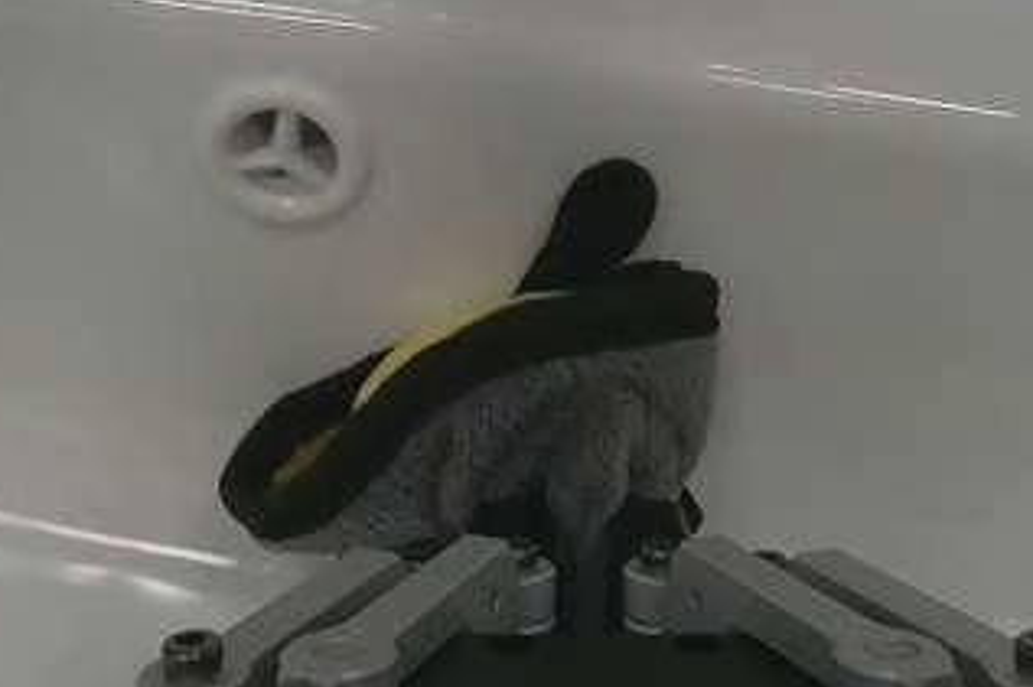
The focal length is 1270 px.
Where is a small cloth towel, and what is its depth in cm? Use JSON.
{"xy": [542, 418], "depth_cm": 19.4}
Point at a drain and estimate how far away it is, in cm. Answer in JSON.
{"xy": [281, 148], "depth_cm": 21.4}
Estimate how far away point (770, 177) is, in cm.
21.2
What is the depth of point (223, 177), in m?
0.22
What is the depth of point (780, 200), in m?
0.21
